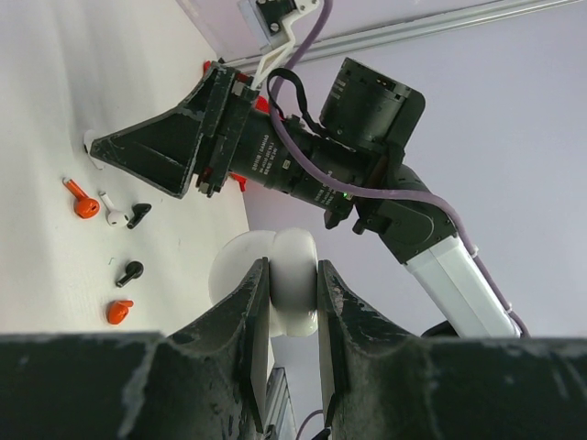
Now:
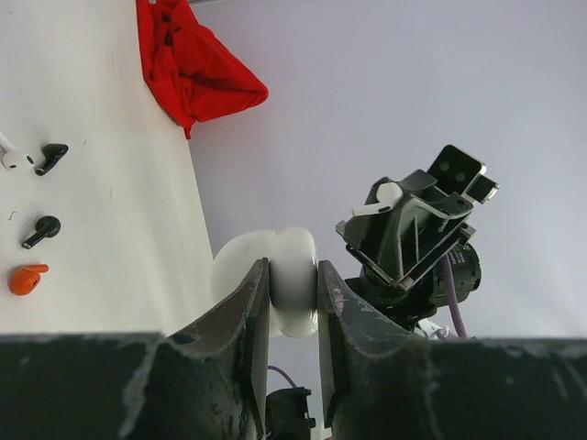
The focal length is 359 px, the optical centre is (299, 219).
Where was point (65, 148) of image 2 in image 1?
[149, 206]
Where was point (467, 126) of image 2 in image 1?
[513, 172]
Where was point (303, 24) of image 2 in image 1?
hidden
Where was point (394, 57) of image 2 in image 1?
[434, 110]
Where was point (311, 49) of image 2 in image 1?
hidden
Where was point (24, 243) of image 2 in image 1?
[117, 282]
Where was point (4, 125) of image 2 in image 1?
[110, 191]
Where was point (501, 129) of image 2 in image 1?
[550, 173]
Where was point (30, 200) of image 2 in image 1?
[123, 248]
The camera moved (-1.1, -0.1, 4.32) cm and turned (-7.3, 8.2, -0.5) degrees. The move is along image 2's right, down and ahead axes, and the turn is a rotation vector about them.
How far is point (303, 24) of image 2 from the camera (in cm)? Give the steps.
Same point in image 1: hidden, so can't triangulate
Depth by eye ≈ 75.1 cm
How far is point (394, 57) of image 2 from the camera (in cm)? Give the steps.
Same point in image 1: (434, 110)
Lens distortion: small
With the camera's turn undone = (434, 110) rotated by (7.3, -8.2, 0.5) degrees = (384, 65)
Parallax in x = 384 - 394 = -10 px
Pixels from centre = 384 - 299 = 85 px
Depth = (focal length · move right - pixels from centre · move ahead) / parallax = (359 · (-1.1) - 85 · 4.32) / (-10) = (-394.9 - 367.2) / (-10) = -762.1 / (-10) = 76.2 cm
